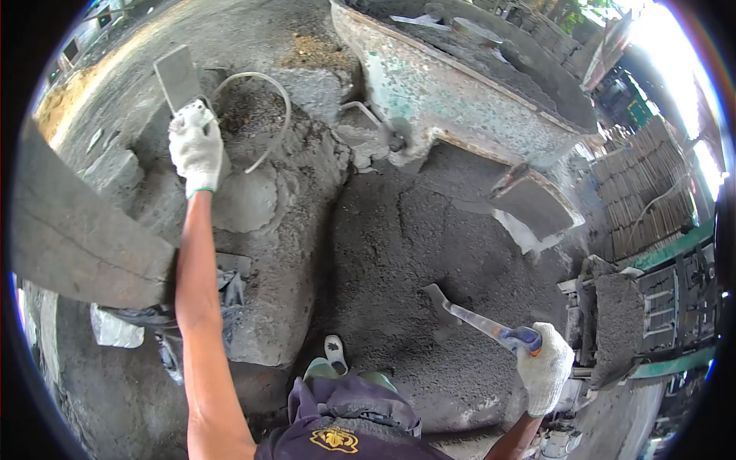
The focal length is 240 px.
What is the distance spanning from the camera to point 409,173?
995 mm

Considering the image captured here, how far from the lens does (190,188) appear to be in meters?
0.303

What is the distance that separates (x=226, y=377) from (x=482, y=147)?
89.7cm

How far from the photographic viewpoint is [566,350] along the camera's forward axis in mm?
228

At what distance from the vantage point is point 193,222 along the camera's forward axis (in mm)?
284

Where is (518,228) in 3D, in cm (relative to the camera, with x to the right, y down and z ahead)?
(85.1, -3.1, 119.1)

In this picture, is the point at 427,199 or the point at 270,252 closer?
the point at 270,252

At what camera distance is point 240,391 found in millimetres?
823

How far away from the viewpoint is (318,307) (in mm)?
1151

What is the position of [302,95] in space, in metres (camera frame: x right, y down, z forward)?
(-0.243, -0.476, 0.684)

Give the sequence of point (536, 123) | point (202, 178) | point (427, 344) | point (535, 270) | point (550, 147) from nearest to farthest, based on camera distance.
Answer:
point (202, 178) → point (536, 123) → point (550, 147) → point (427, 344) → point (535, 270)

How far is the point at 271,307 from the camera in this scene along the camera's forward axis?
707mm

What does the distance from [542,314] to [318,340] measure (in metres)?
1.588

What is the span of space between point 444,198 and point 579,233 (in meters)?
1.805

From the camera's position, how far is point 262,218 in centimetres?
65.7

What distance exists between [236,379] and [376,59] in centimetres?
144.3

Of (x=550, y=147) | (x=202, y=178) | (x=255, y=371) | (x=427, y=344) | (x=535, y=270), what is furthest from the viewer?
(x=535, y=270)

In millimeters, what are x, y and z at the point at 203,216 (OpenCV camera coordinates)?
(-269, -28, 304)

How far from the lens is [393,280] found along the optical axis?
1.057m

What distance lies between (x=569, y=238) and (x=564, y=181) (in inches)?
25.93

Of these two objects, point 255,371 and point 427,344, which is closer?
point 255,371

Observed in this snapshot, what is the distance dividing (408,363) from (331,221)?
34.77 inches
